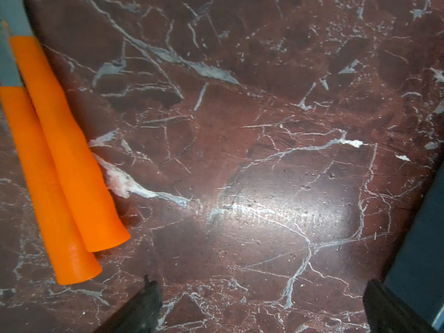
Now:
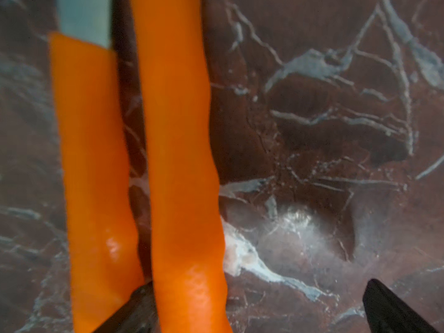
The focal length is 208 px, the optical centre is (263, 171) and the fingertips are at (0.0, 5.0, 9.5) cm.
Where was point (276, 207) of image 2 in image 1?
[128, 145]
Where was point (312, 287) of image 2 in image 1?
[178, 196]
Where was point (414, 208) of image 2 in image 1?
[206, 128]
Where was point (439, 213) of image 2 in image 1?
[223, 127]
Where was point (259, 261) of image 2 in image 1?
[136, 184]
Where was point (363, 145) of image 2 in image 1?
[154, 99]
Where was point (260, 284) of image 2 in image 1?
[145, 201]
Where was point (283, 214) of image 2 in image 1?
[134, 149]
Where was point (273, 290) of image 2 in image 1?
[155, 204]
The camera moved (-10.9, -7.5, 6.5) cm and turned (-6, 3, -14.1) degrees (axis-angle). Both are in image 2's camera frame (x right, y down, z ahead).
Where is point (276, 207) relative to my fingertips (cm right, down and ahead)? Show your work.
Match in image 1: (128, 145)
Lens distortion: small
With the camera's turn undone = (128, 145) rotated by (6, -3, 14.1) degrees = (122, 85)
Parallax in x = 122 - 276 = -154 px
Pixels from centre = 122 - 263 = -141 px
Depth = (focal length * move right - pixels from centre * move ahead) / parallax = (208 * (-10.9) - (-141) * 6.5) / (-154) = (-2267.2 - (-916.5)) / (-154) = -1350.7 / (-154) = 8.8 cm
Right of the camera = (x - centre x) * depth / focal length = (276 - 263) * 8.8 / 208 = 0.6 cm
Down from the camera = (y - centre y) * depth / focal length = (207 - 171) * 8.8 / 208 = 1.5 cm
From the fingertips = (right, down, depth) - fingertips = (0.6, 1.5, 8.8) - (0.0, 5.0, 9.5) = (0.6, -3.5, -0.7) cm
Between the fingers? no
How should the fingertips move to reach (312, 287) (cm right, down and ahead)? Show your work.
Match in image 1: (178, 196)
Lens distortion: small
With the camera's turn undone = (178, 196) rotated by (6, -3, 14.1) degrees = (164, 151)
Parallax in x = 164 - 312 = -148 px
Pixels from centre = 164 - 263 = -99 px
Depth = (focal length * move right - pixels from centre * move ahead) / parallax = (208 * (-10.9) - (-99) * 6.5) / (-148) = (-2267.2 - (-643.5)) / (-148) = -1623.7 / (-148) = 11.0 cm
Right of the camera: about 2.6 cm
Down from the camera: about 5.7 cm
From the fingertips = (right, down, depth) - fingertips = (2.6, 5.7, 11.0) - (0.0, 5.0, 9.5) = (2.6, 0.7, 1.5) cm
Between the fingers? maybe
